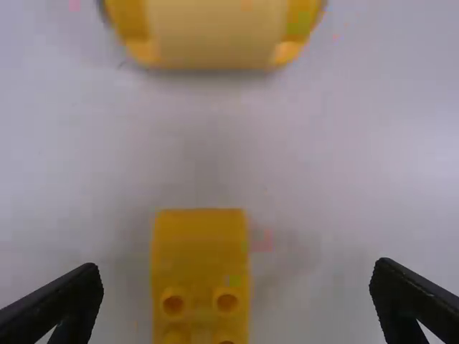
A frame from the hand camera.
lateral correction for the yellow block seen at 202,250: Left
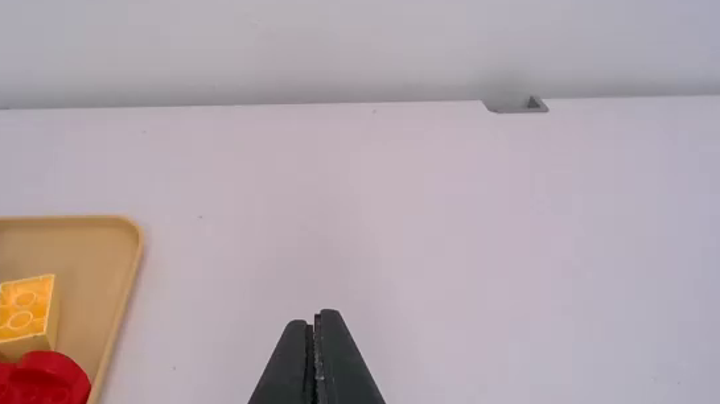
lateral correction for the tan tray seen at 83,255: Left
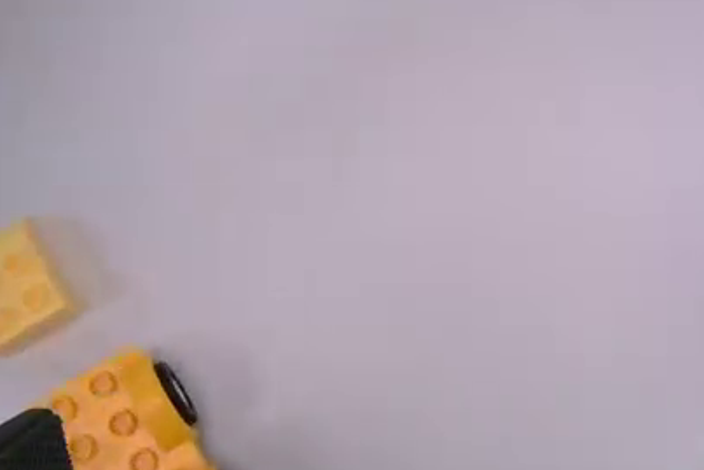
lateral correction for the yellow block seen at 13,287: Left
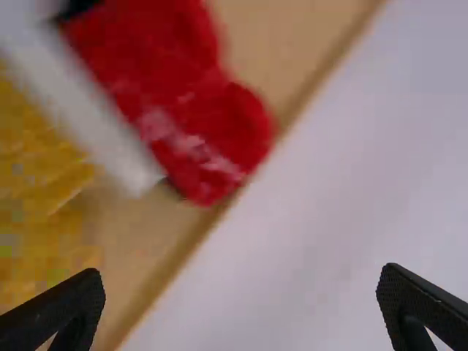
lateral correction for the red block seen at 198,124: Left
